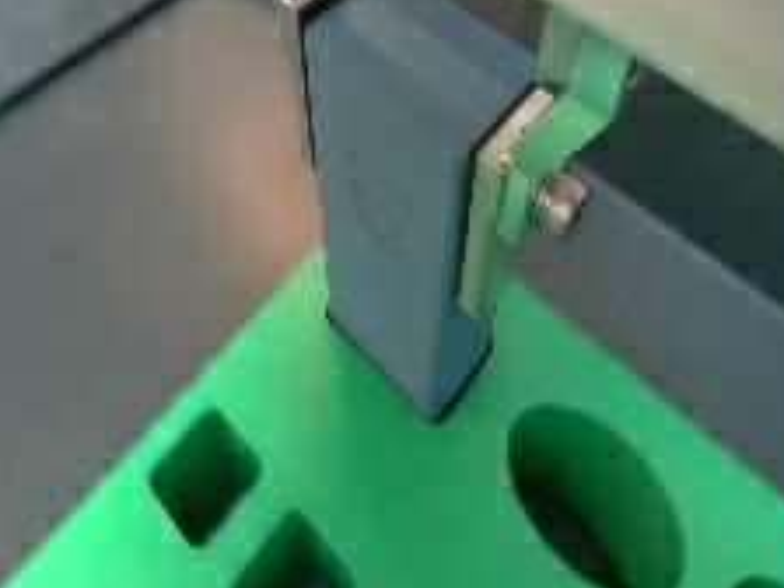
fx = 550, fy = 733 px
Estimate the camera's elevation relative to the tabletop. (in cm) approx. 20.9 cm
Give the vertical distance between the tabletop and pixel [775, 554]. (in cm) approx. 5.0 cm
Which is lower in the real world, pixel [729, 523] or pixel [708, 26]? pixel [729, 523]
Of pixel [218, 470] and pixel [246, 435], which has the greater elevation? pixel [246, 435]
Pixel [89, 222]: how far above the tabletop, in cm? approx. 0.0 cm
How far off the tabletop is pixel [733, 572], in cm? approx. 5.0 cm
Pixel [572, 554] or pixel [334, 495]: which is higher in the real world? pixel [334, 495]
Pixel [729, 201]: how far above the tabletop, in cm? approx. 2.5 cm
